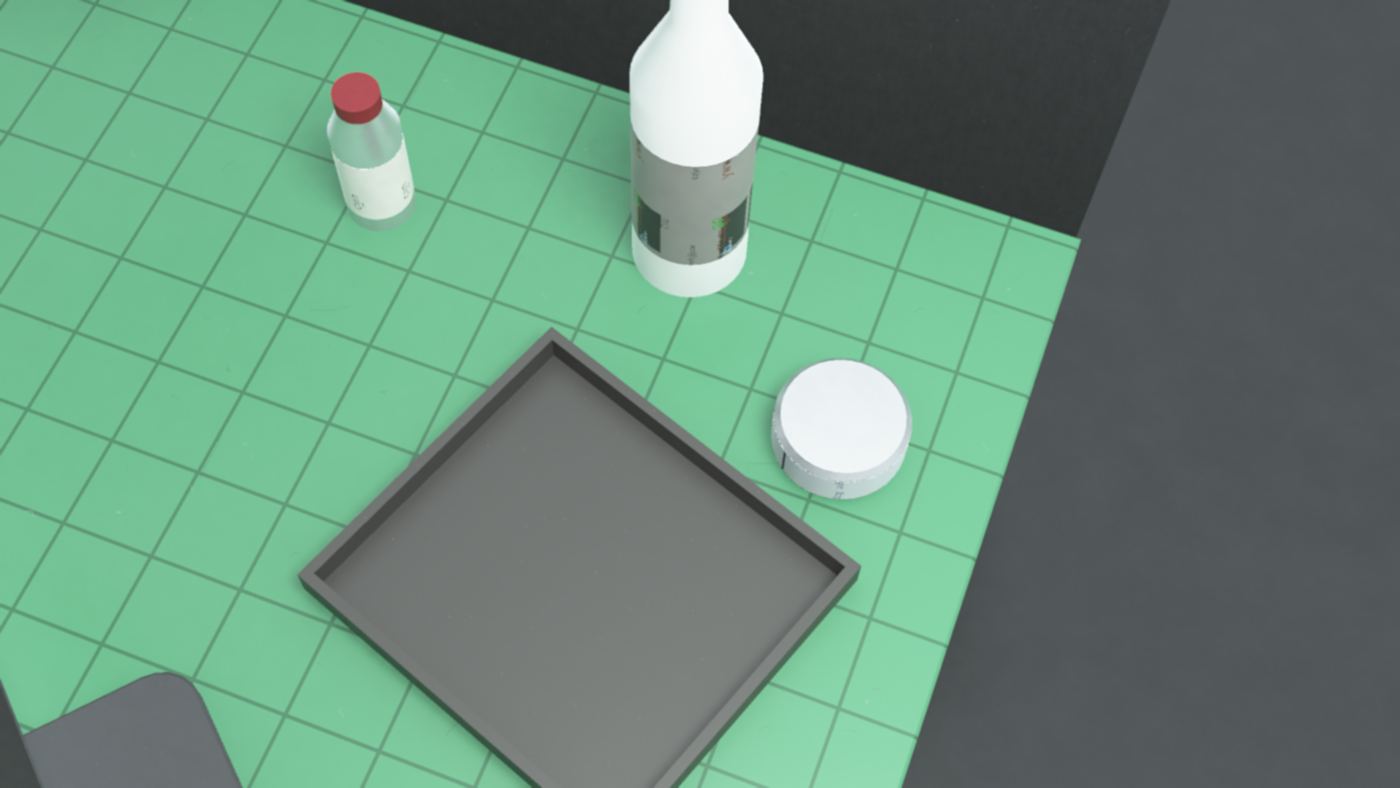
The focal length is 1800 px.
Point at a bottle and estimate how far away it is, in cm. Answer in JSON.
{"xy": [370, 154], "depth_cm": 111.5}
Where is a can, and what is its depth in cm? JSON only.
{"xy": [841, 428], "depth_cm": 109.5}
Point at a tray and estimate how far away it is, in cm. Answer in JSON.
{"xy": [580, 579], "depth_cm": 107.9}
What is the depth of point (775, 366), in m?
1.153
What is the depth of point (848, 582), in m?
1.065
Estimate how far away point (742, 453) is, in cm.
112.4
